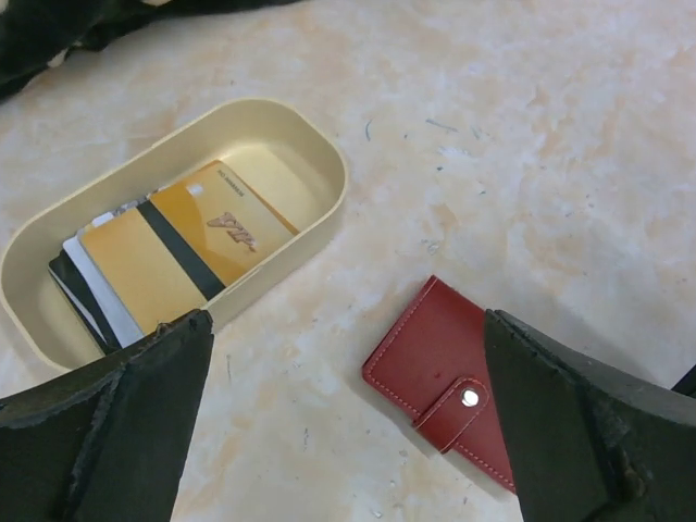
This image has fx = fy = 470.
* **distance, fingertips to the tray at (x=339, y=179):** 149 mm
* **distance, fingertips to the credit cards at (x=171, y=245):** 158 mm
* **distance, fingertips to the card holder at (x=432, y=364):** 120 mm
